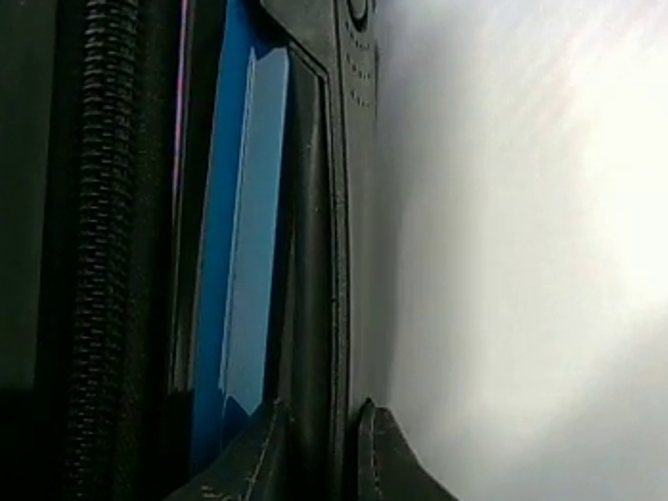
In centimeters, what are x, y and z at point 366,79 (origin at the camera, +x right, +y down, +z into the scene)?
(0.7, -3.3, 14.8)

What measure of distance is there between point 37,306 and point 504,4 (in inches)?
5.56

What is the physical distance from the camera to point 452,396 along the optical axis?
0.640 feet

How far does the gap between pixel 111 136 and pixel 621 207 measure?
0.122 m

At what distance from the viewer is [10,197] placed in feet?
0.361

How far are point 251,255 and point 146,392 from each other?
29 millimetres

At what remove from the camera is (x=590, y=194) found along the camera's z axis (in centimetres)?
18.2

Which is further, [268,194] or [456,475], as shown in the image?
[456,475]

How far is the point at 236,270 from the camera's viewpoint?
125 mm

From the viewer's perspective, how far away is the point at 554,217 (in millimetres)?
186

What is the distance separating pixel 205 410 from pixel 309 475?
0.021 meters

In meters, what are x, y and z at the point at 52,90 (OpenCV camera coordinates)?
(-0.040, -0.023, 0.112)

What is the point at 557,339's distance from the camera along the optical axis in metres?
0.183

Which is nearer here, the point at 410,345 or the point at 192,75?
the point at 192,75

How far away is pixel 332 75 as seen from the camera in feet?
0.435

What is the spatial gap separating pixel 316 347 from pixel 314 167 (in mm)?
30

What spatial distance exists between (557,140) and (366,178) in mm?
66

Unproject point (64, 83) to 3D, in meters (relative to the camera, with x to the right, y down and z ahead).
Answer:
(-0.039, -0.024, 0.112)

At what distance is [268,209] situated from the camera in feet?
0.417

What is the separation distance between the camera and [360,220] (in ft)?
0.463

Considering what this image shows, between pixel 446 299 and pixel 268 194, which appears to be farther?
pixel 446 299
